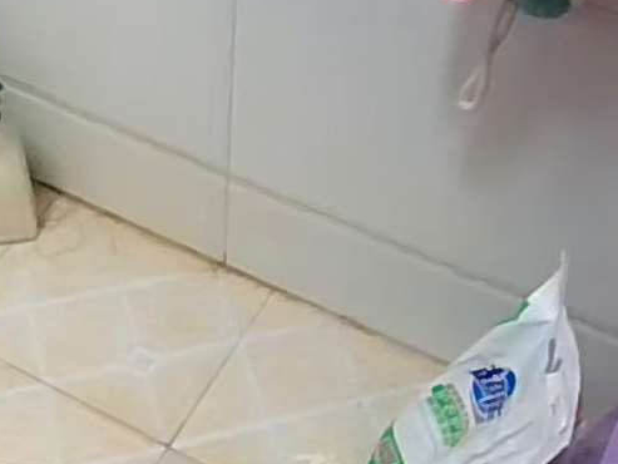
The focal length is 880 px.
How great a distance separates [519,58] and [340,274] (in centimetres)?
31.5

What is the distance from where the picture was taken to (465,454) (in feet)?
2.328

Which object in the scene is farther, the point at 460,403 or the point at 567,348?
the point at 460,403

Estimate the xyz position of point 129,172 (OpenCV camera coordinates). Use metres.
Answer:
(-0.207, -0.068, 1.009)

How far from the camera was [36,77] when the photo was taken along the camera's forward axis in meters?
0.966

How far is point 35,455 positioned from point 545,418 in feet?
1.619

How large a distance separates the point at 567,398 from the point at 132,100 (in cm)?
56.0

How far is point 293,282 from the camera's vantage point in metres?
1.003

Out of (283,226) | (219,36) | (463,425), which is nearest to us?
(463,425)

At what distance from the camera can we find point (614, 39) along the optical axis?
716 millimetres

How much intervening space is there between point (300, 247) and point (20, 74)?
363mm

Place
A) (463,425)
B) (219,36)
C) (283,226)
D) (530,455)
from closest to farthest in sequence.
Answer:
1. (530,455)
2. (463,425)
3. (219,36)
4. (283,226)

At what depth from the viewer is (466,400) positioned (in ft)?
2.453

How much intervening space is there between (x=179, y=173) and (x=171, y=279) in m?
0.126

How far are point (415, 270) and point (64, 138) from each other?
0.432 m

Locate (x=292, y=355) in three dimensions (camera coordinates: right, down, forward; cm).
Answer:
(-1.8, 13.3, 93.9)

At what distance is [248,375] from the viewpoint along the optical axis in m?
0.923

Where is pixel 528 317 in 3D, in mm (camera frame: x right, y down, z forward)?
(172, 69, 712)

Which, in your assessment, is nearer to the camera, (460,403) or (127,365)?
(460,403)

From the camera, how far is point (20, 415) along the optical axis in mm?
866

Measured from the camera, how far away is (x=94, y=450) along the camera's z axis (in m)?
0.852

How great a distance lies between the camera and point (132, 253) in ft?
3.403
